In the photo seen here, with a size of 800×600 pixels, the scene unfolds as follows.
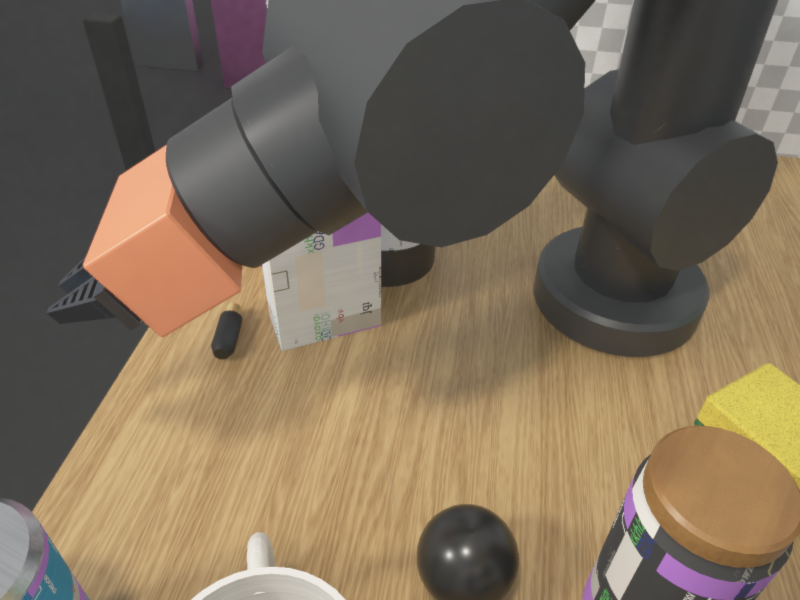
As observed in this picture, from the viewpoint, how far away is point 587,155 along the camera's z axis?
1.559ft

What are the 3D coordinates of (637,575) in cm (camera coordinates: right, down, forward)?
(10.8, 12.5, 30.3)

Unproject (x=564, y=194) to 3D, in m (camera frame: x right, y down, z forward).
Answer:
(0.173, -0.111, 0.701)

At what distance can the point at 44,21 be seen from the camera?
11.069ft

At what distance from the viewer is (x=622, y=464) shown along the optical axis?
0.451 metres

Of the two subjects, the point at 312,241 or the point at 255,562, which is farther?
the point at 312,241

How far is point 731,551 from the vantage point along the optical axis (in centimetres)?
26.1

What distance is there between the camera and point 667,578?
0.287 metres

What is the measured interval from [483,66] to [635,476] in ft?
0.635

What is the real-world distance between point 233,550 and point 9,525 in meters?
0.148

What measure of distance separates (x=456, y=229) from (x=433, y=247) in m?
0.298

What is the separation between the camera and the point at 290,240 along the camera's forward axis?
1.015ft

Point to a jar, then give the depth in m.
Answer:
(699,522), 0.268 m

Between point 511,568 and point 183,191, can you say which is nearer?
point 183,191

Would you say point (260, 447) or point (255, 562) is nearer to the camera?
point (255, 562)

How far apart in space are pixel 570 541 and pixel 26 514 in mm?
297

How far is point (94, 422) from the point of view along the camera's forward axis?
46.8 cm

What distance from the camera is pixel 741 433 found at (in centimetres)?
44.1

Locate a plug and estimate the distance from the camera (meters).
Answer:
(227, 332), 0.512 meters
